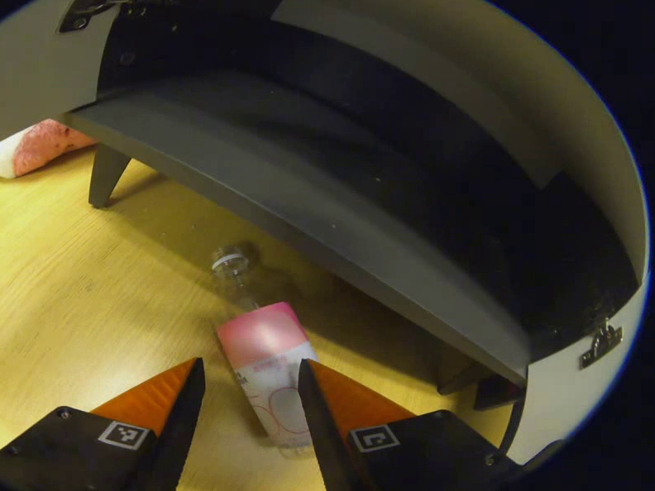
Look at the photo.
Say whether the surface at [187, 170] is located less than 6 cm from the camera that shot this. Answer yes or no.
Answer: No.
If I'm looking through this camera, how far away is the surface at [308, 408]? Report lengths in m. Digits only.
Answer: 0.111
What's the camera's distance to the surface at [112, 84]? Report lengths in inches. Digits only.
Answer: 3.9
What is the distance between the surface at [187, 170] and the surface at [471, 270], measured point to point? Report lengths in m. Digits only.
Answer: 0.202
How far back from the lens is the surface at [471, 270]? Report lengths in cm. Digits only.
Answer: 18.4
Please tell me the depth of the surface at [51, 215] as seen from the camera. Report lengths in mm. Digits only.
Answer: 140
